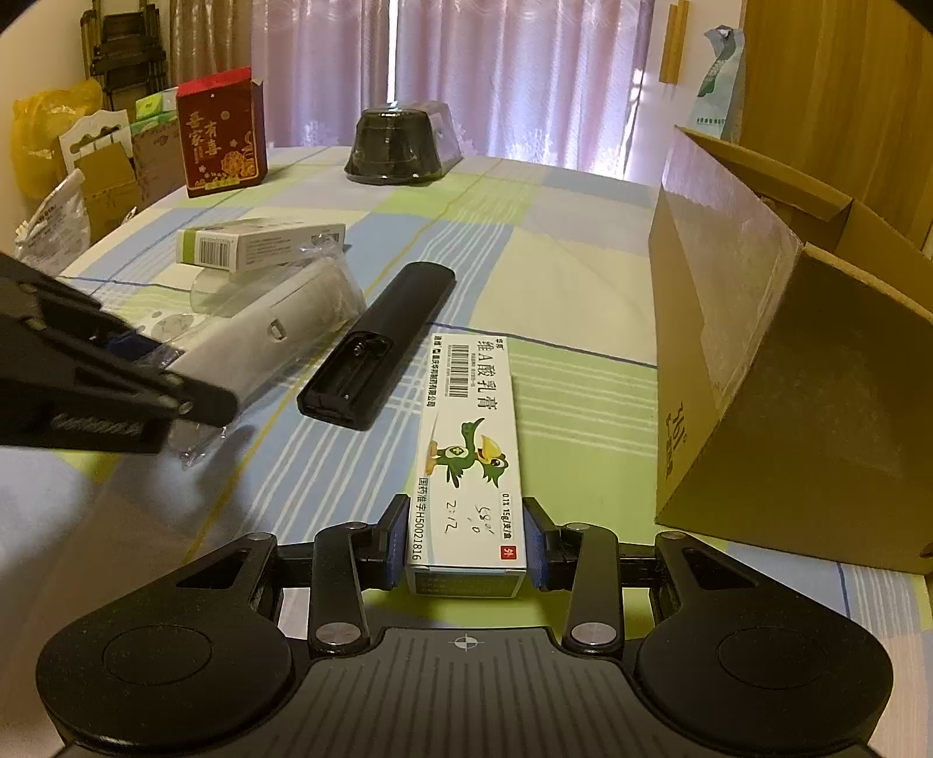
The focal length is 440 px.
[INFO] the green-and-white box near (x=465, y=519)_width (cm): 3.3
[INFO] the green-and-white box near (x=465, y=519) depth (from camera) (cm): 12.5
